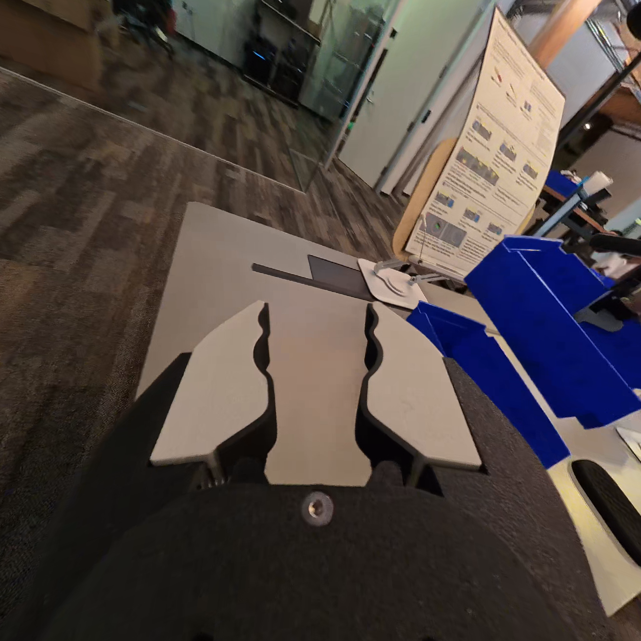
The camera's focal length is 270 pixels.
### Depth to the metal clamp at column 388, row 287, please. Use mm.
About 734mm

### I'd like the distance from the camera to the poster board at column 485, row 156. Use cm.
About 52.8cm

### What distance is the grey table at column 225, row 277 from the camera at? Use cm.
About 47.1cm

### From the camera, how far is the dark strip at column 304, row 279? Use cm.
About 57.9cm

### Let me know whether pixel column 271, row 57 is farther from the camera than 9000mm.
No

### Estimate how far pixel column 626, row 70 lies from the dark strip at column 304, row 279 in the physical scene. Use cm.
About 229.8cm

